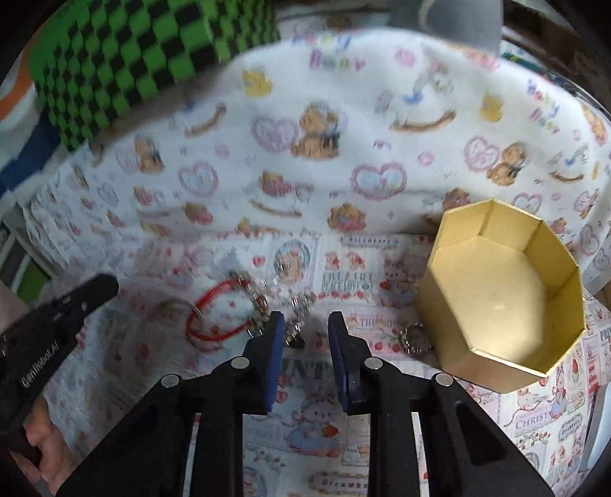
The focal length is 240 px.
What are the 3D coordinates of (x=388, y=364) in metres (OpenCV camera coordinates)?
(0.030, 0.039, 0.075)

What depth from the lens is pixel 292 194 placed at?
0.163m

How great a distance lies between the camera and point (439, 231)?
12.3 centimetres

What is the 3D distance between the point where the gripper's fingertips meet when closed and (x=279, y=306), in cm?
3.3

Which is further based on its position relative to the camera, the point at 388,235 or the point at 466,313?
the point at 388,235

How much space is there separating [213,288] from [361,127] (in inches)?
6.05

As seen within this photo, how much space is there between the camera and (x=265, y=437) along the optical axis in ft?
0.338

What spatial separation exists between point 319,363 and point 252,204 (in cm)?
12.5

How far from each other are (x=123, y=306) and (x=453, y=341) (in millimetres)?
260

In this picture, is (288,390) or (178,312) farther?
(178,312)

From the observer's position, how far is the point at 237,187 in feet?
0.540

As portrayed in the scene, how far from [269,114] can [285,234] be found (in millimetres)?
100

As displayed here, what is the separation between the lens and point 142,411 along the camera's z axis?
0.151 ft

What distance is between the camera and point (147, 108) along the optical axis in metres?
0.107

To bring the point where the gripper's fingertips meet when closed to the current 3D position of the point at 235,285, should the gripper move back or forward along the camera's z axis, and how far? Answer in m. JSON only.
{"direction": "forward", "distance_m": 0.042}

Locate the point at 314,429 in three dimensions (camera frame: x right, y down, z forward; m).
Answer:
(0.005, 0.093, 0.103)

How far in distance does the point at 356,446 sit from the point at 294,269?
4.95 inches

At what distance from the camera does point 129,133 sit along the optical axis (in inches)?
4.79

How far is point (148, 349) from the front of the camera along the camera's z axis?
5.67 inches

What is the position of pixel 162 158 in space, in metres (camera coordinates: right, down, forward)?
(-0.110, -0.076, 0.143)

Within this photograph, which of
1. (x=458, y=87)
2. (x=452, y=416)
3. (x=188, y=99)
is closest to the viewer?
(x=452, y=416)

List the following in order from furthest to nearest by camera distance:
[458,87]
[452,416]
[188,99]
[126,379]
[126,379], [188,99], [458,87], [452,416]

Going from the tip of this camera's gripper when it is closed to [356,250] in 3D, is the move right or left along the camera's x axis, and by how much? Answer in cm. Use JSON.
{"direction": "right", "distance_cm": 3.6}

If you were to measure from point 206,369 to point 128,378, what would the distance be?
7.8 cm

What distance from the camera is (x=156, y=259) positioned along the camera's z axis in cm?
20.3

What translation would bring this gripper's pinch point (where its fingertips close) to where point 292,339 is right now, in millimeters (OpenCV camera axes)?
(-9, 14, 11)

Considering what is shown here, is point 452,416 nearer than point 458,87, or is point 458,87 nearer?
point 452,416
